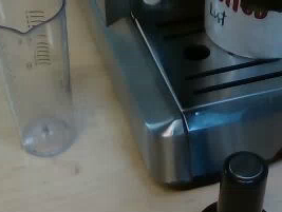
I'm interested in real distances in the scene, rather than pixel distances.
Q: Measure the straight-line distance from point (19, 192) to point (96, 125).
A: ~0.082m
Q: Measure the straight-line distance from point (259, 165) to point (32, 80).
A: ~0.150m
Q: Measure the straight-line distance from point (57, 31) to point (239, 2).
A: ~0.115m
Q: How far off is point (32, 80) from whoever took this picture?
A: ~0.401m
